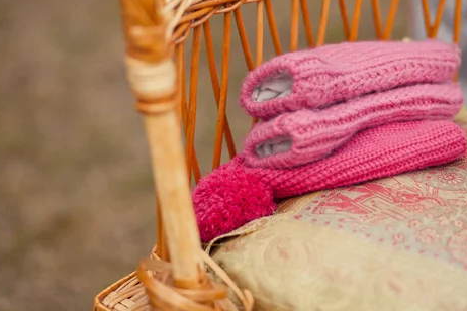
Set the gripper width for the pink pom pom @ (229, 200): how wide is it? Around 7.4 centimeters
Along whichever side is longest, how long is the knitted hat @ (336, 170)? Around 27.3 centimeters
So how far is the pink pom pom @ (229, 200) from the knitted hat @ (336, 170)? Around 10.9 centimeters
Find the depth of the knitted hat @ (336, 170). Around 91.3 centimeters
